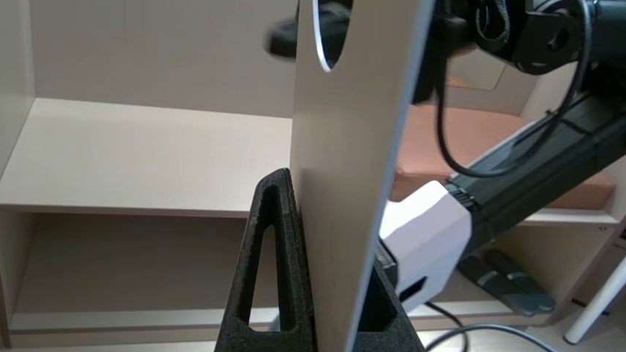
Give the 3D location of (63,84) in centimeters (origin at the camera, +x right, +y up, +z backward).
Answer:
(-60.8, 22.6, -110.7)

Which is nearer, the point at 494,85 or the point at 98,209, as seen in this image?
the point at 98,209

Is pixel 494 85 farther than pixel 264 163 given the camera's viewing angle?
Yes

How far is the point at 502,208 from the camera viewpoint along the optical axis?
0.486 meters

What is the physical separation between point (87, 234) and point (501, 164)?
3.643ft

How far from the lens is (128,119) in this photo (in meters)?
1.125

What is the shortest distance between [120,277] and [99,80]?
49.5cm

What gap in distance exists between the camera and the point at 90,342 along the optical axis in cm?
101.8

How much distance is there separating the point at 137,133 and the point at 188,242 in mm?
377

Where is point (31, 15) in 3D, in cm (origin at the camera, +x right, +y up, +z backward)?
(-62.8, 36.0, -100.9)

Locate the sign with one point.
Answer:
(362, 156)

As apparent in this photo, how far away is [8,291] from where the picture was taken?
882 mm

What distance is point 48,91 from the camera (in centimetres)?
110.3

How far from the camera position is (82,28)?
1052 millimetres

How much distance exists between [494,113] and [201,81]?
0.972 metres

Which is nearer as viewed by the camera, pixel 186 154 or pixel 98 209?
pixel 98 209

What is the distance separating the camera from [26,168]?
875 millimetres

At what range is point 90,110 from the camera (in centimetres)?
111.2
